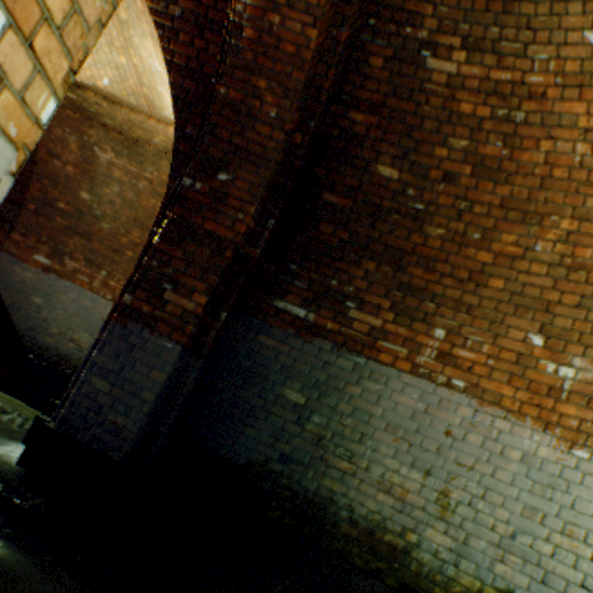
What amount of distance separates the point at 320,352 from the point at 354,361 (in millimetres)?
323

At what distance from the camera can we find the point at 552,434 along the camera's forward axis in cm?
456

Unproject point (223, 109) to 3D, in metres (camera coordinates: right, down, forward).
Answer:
(-0.64, -1.57, 5.02)

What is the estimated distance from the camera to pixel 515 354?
4.93 metres

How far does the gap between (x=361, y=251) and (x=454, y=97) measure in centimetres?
147

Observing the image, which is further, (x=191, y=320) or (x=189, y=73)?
(x=189, y=73)

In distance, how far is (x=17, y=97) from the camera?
1350mm

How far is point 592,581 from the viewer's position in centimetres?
397

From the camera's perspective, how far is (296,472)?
5075 mm

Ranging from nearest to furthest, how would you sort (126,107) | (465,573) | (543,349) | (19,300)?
(465,573) → (543,349) → (126,107) → (19,300)

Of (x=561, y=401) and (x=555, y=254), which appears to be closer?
(x=561, y=401)

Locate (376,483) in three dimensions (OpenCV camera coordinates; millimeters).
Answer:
(654, 1588, 4894)

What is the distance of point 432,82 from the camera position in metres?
5.06

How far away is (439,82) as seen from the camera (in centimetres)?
504

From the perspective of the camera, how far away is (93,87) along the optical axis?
859cm

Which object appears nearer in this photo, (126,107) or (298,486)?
(298,486)

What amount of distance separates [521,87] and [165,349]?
3.44 m

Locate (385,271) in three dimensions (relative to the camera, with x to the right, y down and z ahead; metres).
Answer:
(0.79, -0.21, 5.50)

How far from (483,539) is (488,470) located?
52cm

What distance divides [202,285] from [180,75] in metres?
2.18

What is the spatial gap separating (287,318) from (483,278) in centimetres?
174

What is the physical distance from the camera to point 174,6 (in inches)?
214

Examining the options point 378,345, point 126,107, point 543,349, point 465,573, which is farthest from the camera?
point 126,107
